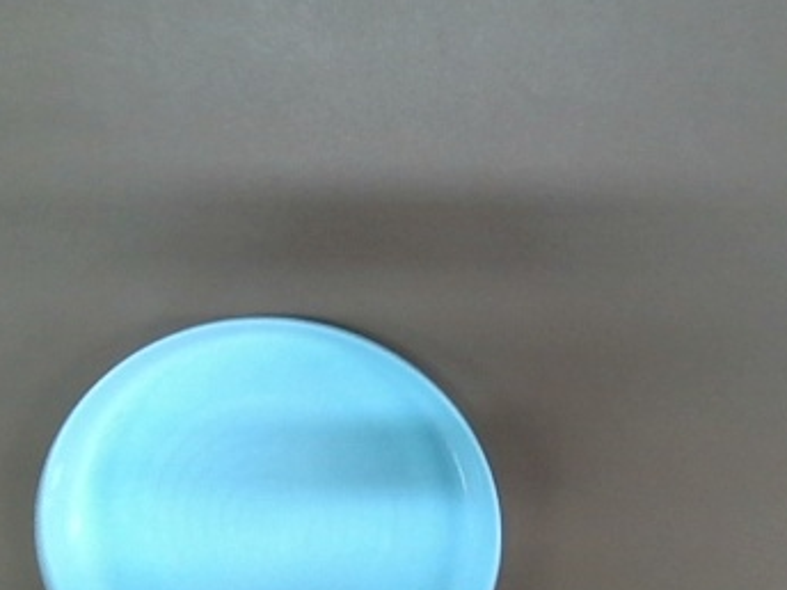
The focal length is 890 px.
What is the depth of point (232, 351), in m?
0.341
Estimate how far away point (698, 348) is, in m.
0.349
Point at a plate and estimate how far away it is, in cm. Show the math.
Pixel: (268, 504)
Edges: (37, 529), (499, 529)
Span in the image = 499 − 37 = 462 px
Real span ≈ 18.4 cm
Distance from the camera = focal length × real span / span in the image = 890 × 18.4 / 462 = 35.4 cm
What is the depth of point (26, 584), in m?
0.374
